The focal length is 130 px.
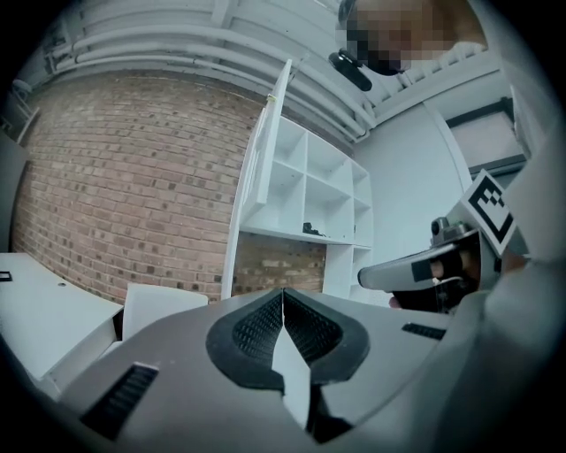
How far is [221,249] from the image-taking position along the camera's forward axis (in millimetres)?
725

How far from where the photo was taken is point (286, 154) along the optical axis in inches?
35.70

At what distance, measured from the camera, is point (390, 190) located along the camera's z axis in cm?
106.7

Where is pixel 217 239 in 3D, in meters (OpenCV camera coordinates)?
(-0.365, 0.089, 0.722)

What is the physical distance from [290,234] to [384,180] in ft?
4.08

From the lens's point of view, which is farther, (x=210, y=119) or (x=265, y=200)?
(x=210, y=119)

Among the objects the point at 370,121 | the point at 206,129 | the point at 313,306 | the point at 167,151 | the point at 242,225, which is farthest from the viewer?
the point at 370,121

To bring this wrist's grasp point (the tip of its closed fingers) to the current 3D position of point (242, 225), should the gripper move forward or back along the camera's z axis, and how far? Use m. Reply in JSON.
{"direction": "forward", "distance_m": 0.378}

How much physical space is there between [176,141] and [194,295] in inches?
36.65

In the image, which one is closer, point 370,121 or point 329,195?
point 329,195

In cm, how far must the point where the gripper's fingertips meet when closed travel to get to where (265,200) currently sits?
14.7

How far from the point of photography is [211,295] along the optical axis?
66.5cm

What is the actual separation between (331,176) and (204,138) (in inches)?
38.90

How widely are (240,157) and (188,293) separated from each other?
88.8 cm

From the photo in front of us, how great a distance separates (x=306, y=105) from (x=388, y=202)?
1.23 meters

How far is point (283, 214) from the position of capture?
2.579ft

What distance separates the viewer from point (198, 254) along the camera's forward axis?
661mm

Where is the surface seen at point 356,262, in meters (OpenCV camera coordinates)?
(0.607, 0.311, 0.975)

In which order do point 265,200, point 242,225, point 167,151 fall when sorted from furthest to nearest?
1. point 167,151
2. point 242,225
3. point 265,200

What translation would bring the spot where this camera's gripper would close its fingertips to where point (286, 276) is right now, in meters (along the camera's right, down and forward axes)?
(0.030, 0.318, 0.793)

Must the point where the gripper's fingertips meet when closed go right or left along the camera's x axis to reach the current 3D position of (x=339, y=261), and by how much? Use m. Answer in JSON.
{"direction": "right", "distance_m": 0.387}

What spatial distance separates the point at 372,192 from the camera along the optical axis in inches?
48.63

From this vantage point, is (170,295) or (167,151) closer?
(170,295)

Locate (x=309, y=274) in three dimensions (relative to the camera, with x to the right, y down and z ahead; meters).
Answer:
(0.215, 0.399, 0.995)

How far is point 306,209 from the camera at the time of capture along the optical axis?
94.4 cm

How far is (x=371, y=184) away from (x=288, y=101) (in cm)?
123.3

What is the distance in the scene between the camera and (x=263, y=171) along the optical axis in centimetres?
22.4
